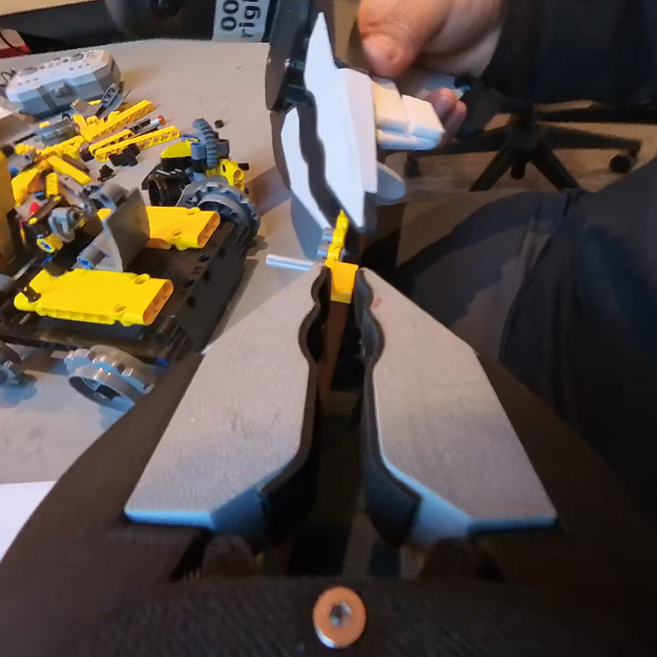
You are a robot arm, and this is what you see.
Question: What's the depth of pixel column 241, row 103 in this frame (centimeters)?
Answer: I'd say 39.3 centimeters.

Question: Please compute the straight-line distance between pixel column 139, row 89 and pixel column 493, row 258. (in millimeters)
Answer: Straight line: 407 millimeters.

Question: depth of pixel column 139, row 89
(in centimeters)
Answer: Pixel column 139, row 89 sits about 46.0 centimeters away.

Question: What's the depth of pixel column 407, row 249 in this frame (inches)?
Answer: The camera is 12.7 inches from pixel column 407, row 249.

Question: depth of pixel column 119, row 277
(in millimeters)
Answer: About 200 millimeters.

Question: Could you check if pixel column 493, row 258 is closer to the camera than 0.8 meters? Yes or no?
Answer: Yes.

